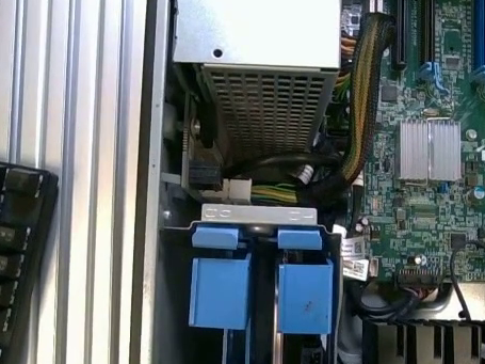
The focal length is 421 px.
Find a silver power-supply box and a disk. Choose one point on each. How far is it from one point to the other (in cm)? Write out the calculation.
Silver power-supply box: pixel (257, 31), depth ~ 15.4 cm
Disk: pixel (305, 298), depth ~ 15.8 cm
Difference across the image ~ 10.0 cm
Depth difference = 15.8 - 15.4 = 0.4 cm
Total distance = sqrt(difference across the image**2 + depth difference**2) = sqrt(10.0**2 + 0.4**2) = 10.0 cm
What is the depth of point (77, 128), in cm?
32.0
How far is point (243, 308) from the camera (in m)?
0.158
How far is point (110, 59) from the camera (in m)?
0.323
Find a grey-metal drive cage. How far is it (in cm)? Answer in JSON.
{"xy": [260, 215], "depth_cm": 16.0}
